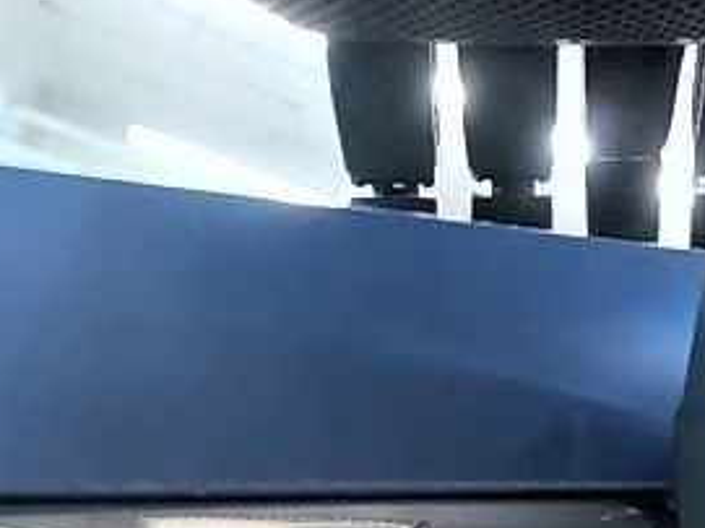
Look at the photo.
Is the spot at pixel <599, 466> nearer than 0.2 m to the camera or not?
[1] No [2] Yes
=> 2
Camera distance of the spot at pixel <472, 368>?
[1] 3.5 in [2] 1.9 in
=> 1
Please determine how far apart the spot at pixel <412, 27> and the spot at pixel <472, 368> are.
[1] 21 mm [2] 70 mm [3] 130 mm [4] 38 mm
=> 4
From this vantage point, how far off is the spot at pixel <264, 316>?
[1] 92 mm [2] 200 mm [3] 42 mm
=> 1
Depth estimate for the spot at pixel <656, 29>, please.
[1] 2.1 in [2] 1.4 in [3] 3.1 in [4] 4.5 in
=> 3
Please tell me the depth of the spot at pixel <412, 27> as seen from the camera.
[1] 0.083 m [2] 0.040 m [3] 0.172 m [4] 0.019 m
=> 1
